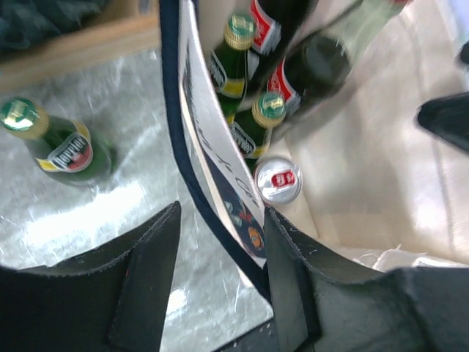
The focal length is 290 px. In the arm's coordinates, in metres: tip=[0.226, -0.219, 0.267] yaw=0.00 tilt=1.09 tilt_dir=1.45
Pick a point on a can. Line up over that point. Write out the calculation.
Can: pixel (277, 176)
Going straight down, the gripper lands at: (185, 225)
Gap right in the image ≈ 0.080 m
Gap up in the image ≈ 0.047 m
Image right, in the arm's axes = (cos(yaw), sin(yaw)) = (cos(0.00), sin(0.00)) = (1.000, 0.000)
Image up, in the arm's axes = (-sin(yaw), cos(yaw)) = (0.000, 1.000)
Move = gap right · image right + gap up · image up = 0.080 · (1.000, 0.000) + 0.047 · (0.000, 1.000) = (0.080, 0.047) m
Goal = tip + move = (0.226, -0.219) + (0.080, 0.047) = (0.306, -0.172) m
Distance to move = √(0.080² + 0.047²) = 0.093 m
Lined up already (within 0.02 m)? 0.093 ≥ 0.02, so no
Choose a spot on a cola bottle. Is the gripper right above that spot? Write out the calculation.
Cola bottle: pixel (279, 18)
Going straight down, the gripper lands at: (185, 225)
Gap right in the image ≈ 0.066 m
Gap up in the image ≈ 0.191 m
Image right, in the arm's axes = (cos(yaw), sin(yaw)) = (cos(0.00), sin(0.00)) = (1.000, 0.000)
Image up, in the arm's axes = (-sin(yaw), cos(yaw)) = (0.000, 1.000)
Move = gap right · image right + gap up · image up = 0.066 · (1.000, 0.000) + 0.191 · (0.000, 1.000) = (0.066, 0.191) m
Goal = tip + move = (0.226, -0.219) + (0.066, 0.191) = (0.292, -0.028) m
Distance to move = √(0.066² + 0.191²) = 0.202 m
Lined up (within 0.02 m)? 0.202 ≥ 0.02, so no
